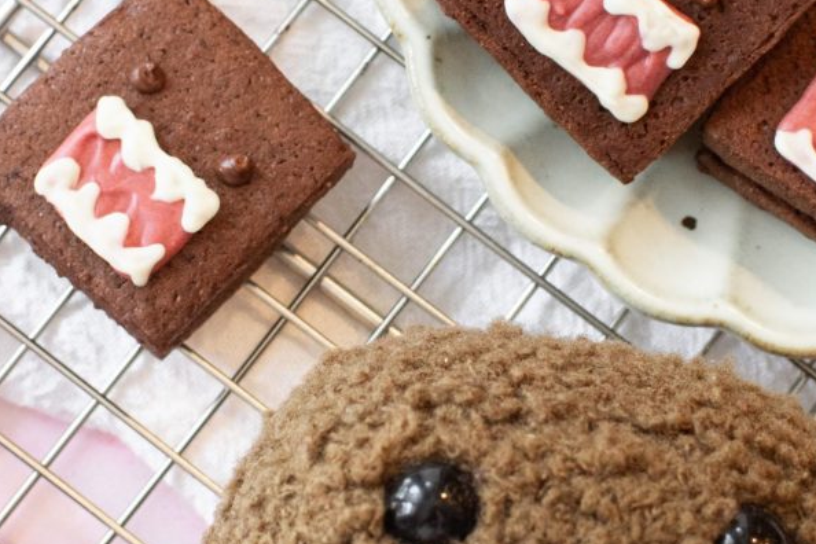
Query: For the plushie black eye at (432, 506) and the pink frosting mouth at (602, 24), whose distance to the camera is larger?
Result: pink frosting mouth
